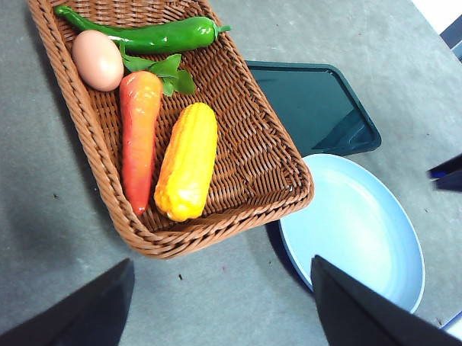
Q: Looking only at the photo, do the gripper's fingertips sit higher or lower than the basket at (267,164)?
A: lower
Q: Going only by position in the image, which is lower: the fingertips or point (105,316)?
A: point (105,316)
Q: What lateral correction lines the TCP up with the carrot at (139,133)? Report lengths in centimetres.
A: 7.6 left
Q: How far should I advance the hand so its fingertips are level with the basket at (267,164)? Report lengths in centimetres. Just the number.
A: 24.1
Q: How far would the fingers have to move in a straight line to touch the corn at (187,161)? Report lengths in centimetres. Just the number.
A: 18.1
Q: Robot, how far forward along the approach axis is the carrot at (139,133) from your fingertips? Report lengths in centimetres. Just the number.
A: 19.8
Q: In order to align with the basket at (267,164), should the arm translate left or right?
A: right
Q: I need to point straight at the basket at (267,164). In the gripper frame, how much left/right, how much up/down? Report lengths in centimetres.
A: 4.5 right; 3.8 down
